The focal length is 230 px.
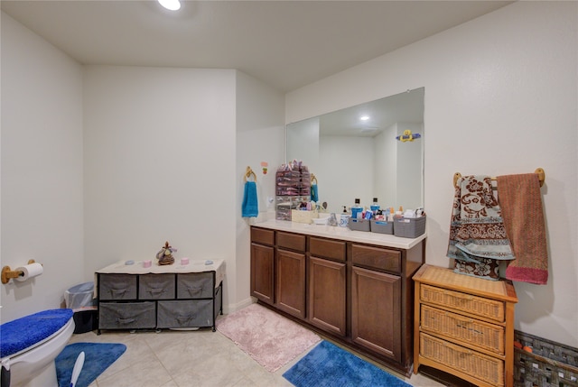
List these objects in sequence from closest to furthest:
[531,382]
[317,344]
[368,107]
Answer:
[531,382] → [317,344] → [368,107]

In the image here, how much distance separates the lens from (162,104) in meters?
2.41

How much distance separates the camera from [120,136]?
2373mm

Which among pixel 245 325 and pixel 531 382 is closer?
pixel 531 382

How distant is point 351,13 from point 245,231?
2.21m

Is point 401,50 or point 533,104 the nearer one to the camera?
point 533,104

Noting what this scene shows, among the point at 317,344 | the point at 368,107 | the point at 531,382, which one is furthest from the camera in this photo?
the point at 368,107

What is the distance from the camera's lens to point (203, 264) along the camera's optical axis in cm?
229

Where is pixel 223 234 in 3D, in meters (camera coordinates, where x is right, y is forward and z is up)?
(-0.72, 2.48, -0.45)

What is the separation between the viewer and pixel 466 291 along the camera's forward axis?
146cm

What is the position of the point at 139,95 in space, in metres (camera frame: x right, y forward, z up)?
(-1.58, 2.39, 1.04)

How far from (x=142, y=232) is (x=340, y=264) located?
2.06 meters

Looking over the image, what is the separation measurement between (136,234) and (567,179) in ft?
11.7

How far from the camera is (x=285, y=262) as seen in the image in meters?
2.28

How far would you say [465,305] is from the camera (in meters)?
1.47

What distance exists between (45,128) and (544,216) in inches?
155

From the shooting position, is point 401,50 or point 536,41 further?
point 401,50

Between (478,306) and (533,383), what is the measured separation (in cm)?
55

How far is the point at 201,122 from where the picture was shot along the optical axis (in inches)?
96.5

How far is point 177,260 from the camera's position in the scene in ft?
7.82

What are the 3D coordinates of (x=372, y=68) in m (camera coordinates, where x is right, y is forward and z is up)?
(0.83, 2.26, 1.25)

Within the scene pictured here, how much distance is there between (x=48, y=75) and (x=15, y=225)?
132 cm

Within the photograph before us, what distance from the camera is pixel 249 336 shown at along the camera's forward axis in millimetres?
2041
